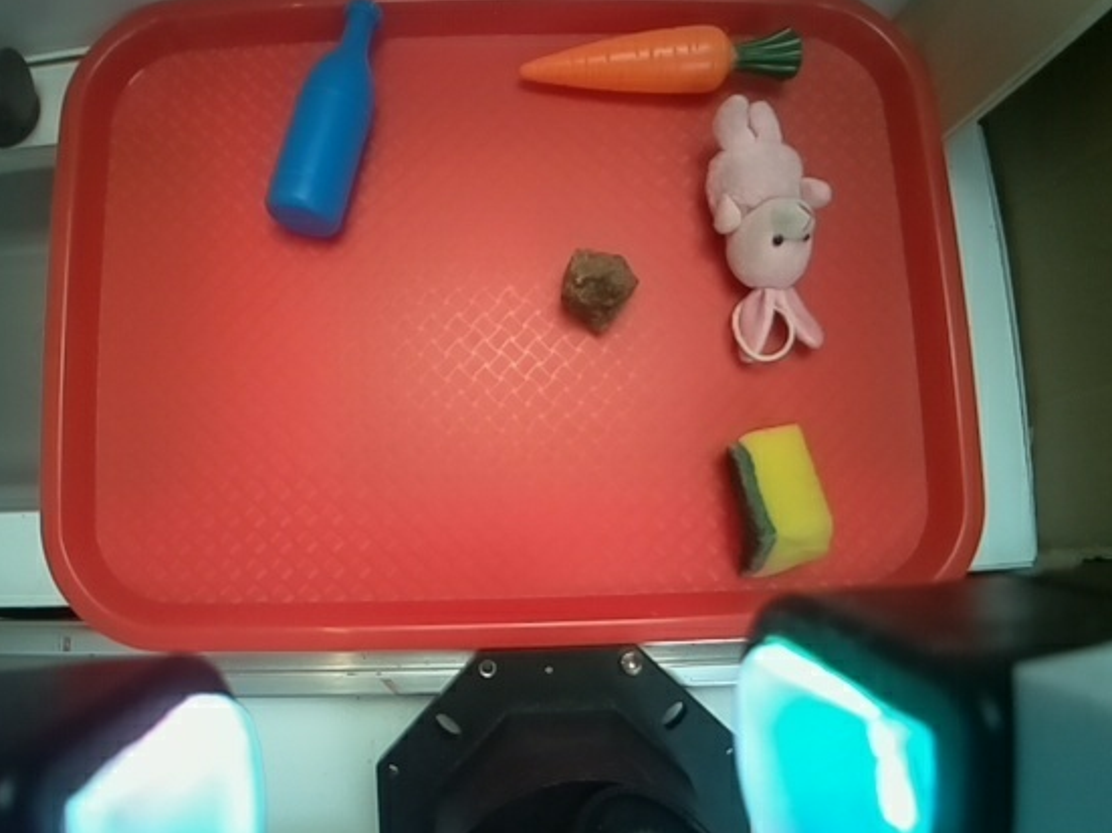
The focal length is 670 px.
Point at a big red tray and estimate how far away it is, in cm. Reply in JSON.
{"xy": [497, 551], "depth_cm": 28.9}
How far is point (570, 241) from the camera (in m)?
0.302
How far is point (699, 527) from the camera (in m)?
0.291
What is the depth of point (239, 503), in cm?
28.8
